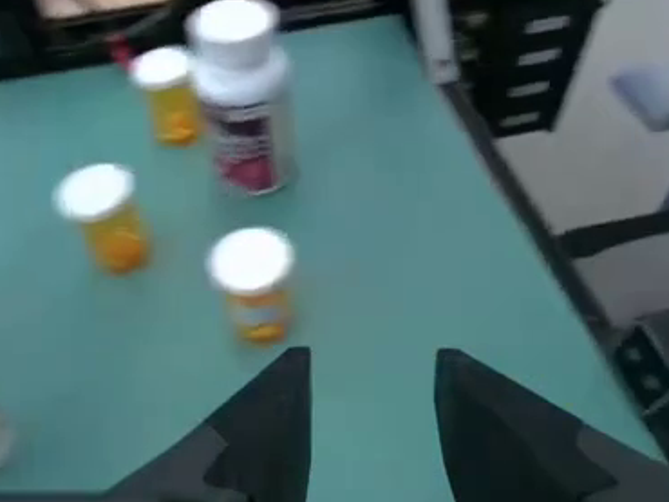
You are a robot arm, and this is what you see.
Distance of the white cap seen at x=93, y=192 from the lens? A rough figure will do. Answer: about 363 millimetres
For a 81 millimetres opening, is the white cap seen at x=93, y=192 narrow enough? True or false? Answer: true
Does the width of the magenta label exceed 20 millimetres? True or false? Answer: true
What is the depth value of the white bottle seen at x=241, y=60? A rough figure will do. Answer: about 353 millimetres
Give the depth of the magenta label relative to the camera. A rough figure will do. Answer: about 380 millimetres
